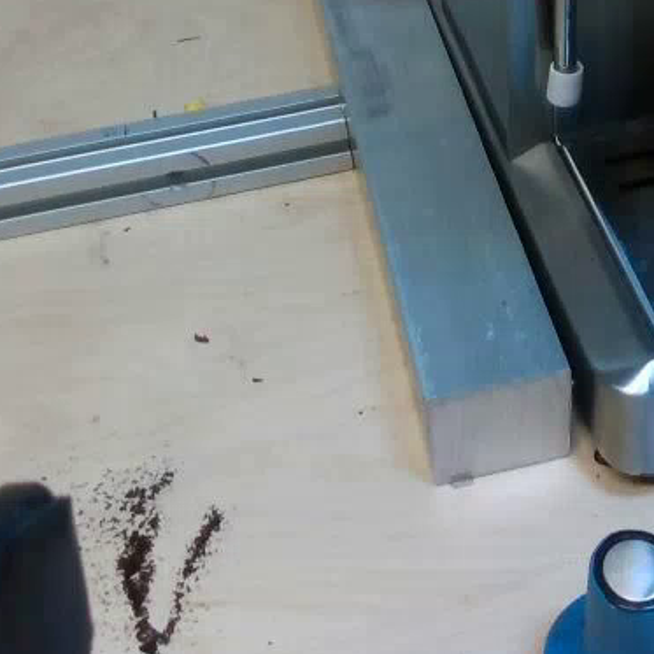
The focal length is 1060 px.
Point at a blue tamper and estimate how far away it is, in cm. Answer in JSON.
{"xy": [632, 637], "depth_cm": 28.7}
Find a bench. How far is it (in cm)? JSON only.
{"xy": [139, 376], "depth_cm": 43.4}
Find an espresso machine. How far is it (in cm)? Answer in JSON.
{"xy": [632, 270], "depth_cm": 37.4}
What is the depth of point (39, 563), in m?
0.108
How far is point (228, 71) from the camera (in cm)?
57.7
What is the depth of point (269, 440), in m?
0.407
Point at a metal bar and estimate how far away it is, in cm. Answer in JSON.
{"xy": [437, 251], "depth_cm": 39.8}
